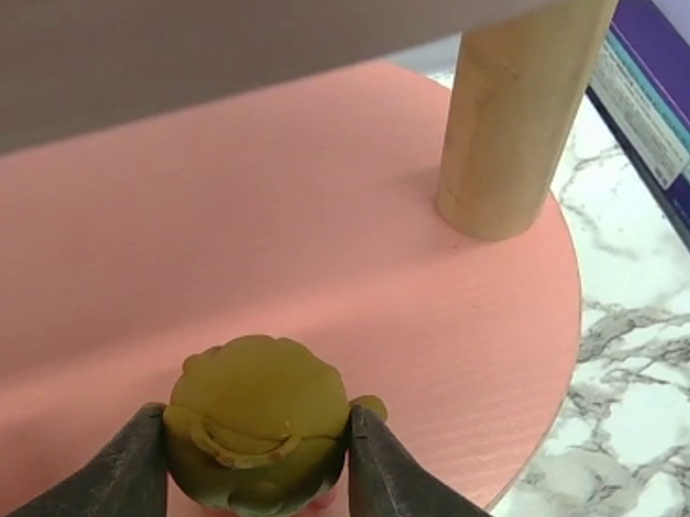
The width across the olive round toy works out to 3.6 cm.
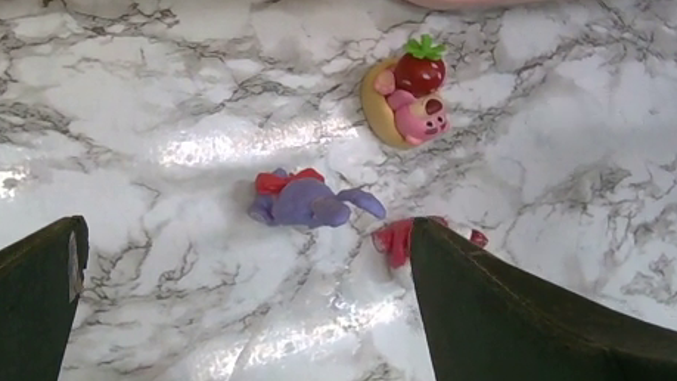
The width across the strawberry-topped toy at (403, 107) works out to 4.9 cm.
